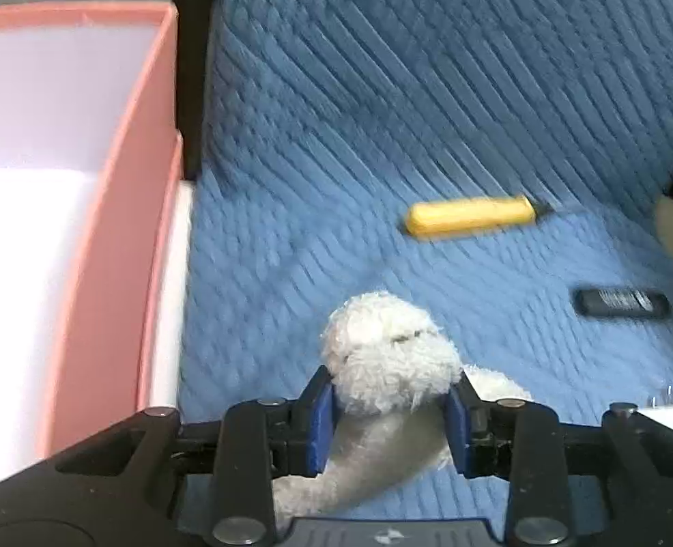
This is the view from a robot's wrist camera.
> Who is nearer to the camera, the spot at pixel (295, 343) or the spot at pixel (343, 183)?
the spot at pixel (295, 343)
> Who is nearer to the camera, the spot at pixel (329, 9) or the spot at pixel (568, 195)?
the spot at pixel (329, 9)
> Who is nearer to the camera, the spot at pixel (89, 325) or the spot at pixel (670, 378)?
the spot at pixel (89, 325)
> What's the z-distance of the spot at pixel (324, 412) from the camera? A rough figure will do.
12 cm
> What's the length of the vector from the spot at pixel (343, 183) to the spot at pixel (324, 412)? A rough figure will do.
23 cm
